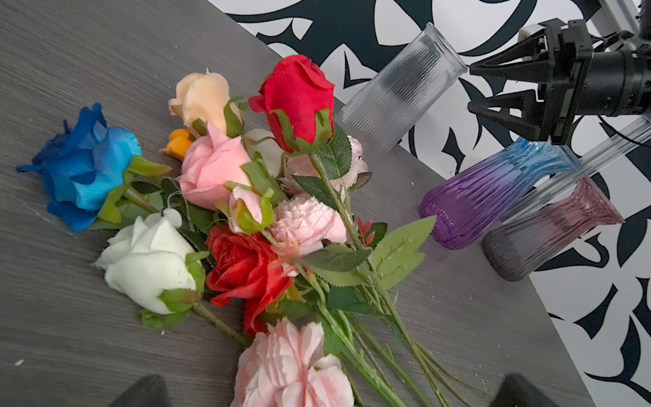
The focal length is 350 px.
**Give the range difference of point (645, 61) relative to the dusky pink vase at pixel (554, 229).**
Approximately -0.316 metres

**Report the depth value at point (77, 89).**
Approximately 0.281 metres

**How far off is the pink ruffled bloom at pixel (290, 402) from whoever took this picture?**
Approximately 0.200 metres

